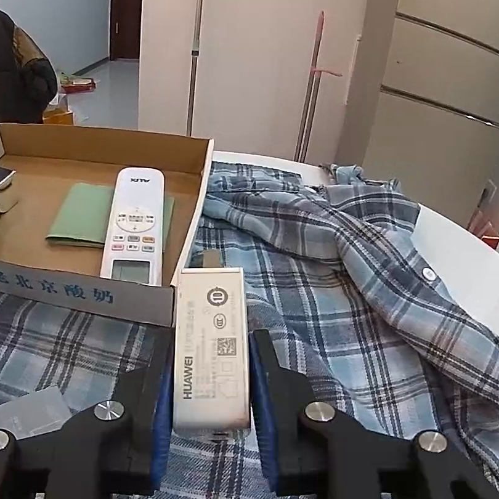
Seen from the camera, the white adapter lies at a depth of 10.0 cm.
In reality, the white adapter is 2.0 cm wide.
